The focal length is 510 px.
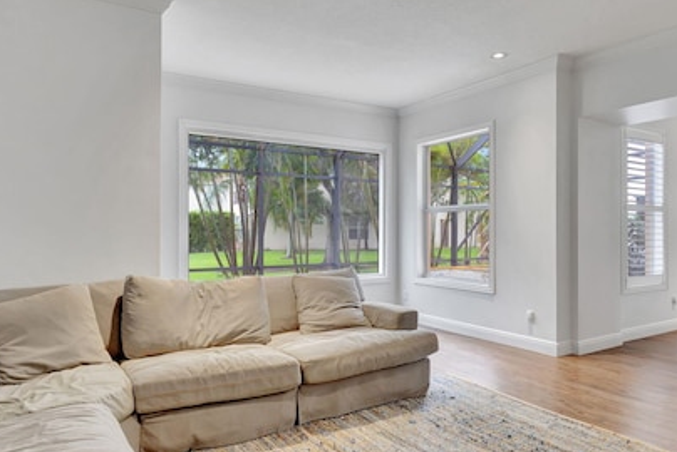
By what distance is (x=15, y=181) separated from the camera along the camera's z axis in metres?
3.07

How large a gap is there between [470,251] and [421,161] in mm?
1233

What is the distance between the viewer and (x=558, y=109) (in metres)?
4.43

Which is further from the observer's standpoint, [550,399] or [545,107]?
[545,107]

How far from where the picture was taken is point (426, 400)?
3.33 m

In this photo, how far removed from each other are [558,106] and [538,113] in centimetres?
20

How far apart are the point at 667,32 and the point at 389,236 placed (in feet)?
11.7

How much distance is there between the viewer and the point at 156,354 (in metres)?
2.93

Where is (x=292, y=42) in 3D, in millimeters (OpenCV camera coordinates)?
(-361, -1470, 4126)

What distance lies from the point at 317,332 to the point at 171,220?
2.22 m

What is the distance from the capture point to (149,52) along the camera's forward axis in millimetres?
3459

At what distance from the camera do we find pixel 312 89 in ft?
18.0

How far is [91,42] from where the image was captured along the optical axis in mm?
3285

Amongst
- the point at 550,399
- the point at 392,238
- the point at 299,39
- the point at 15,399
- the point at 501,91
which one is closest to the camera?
the point at 15,399

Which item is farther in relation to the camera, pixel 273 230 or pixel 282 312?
pixel 273 230

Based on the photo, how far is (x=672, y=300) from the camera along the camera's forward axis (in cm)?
557

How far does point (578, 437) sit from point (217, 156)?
13.6 feet

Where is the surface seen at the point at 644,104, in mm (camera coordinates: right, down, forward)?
(2471, -978, 3994)

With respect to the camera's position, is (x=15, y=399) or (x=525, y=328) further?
(x=525, y=328)

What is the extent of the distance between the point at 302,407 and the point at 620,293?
3666 millimetres

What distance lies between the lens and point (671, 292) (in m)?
5.55

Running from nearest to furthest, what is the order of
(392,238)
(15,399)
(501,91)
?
1. (15,399)
2. (501,91)
3. (392,238)

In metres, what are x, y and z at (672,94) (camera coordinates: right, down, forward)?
(2.55, -1.00, 3.76)
